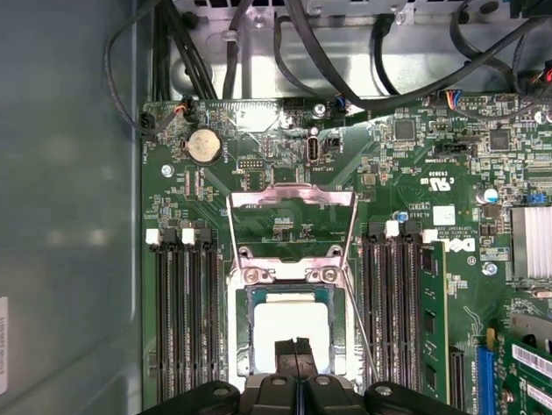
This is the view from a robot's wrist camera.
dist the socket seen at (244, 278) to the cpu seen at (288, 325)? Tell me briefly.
My estimate is 37 mm.

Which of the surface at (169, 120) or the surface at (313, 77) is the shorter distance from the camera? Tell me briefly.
The surface at (169, 120) is closer to the camera.

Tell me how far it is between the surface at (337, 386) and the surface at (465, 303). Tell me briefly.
About 139 mm, straight-line.

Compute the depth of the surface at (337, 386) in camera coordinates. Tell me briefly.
The depth is 107 mm.

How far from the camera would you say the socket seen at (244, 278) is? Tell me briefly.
It's 205 mm away.

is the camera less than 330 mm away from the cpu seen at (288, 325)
yes

